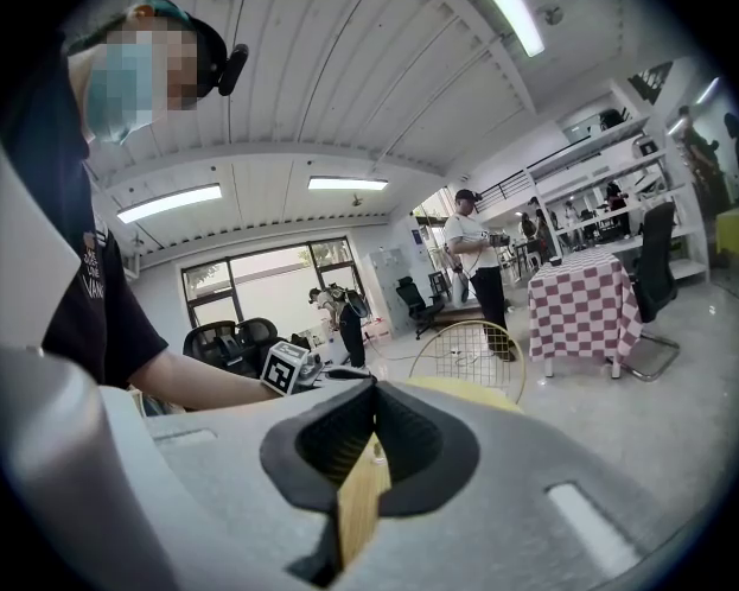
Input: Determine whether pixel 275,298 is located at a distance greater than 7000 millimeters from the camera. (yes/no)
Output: No.
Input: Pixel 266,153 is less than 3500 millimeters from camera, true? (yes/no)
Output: Yes.
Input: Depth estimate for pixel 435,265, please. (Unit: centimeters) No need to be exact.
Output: 510 centimeters.
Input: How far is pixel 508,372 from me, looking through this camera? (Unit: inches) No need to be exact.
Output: 54 inches.
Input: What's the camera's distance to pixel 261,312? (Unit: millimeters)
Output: 3269 millimeters.
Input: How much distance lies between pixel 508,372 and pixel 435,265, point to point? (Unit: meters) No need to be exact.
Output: 4.11 meters.
